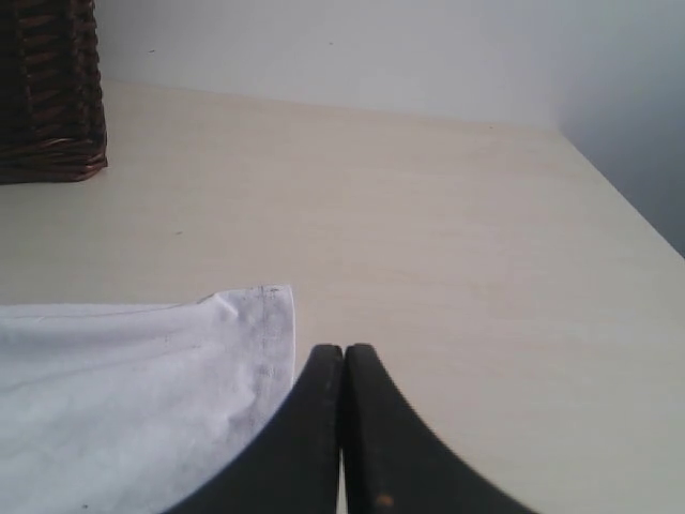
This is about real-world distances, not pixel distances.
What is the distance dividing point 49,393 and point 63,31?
286mm

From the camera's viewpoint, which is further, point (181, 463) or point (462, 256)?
point (462, 256)

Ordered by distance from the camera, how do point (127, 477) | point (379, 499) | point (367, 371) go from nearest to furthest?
point (379, 499), point (367, 371), point (127, 477)

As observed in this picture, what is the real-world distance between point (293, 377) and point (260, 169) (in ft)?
0.912

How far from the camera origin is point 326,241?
472 mm

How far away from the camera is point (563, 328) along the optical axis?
426 millimetres

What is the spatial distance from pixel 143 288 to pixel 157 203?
0.380 ft

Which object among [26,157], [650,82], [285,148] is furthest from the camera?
[650,82]

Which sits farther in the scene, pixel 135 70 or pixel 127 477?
pixel 135 70

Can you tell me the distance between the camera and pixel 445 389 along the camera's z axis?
355 millimetres

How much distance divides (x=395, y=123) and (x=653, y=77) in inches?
14.32

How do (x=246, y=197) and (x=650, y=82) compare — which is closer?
(x=246, y=197)

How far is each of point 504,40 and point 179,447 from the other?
626 millimetres

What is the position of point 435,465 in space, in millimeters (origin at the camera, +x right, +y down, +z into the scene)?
(13, 31, 71)

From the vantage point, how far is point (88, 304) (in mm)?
356

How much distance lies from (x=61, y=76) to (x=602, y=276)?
0.503 meters

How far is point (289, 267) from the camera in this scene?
0.433 m

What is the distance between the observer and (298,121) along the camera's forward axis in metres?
0.675

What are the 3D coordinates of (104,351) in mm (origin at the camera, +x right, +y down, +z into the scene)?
(-136, 66, 307)

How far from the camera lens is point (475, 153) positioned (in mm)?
680

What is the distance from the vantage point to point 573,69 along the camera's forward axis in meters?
0.722

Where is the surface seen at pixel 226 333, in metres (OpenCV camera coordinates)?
(-0.078, 0.066, 0.361)

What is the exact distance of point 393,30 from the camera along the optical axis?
26.56 inches
